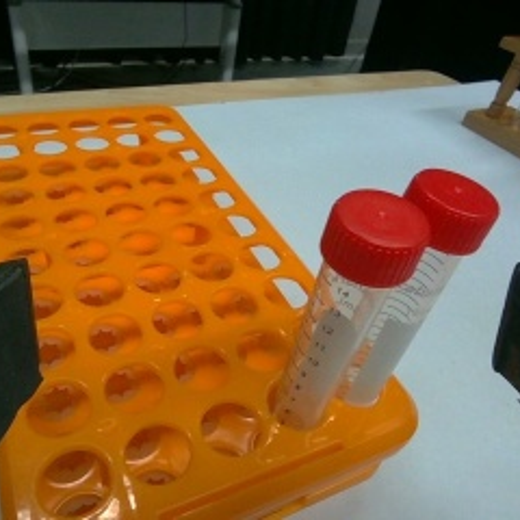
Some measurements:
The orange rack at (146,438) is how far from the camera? 13.6 centimeters.
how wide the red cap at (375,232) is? 2.0 centimeters.
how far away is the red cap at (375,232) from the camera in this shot 9.3 centimeters.
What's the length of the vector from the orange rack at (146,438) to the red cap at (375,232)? 8.8 centimeters.
